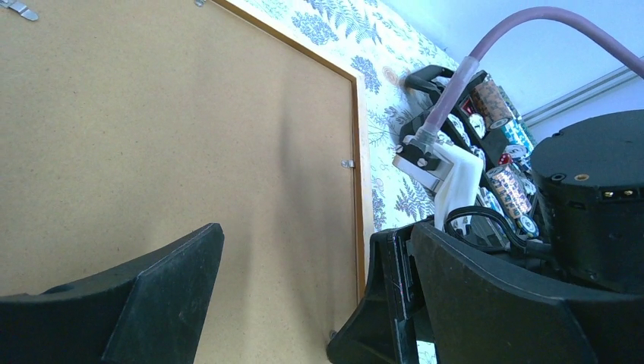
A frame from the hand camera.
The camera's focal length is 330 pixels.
Of pixel column 406, row 155 and pixel column 457, row 287, the one in front from the camera's view is pixel column 457, row 287.
In this image, the depth of pixel column 505, row 312 is roughly 2.9 inches.
From the lens, pixel column 305, row 167 is about 12.5 inches away.
Of pixel column 383, row 170 and pixel column 274, row 221, nearest the camera position is pixel column 274, row 221.
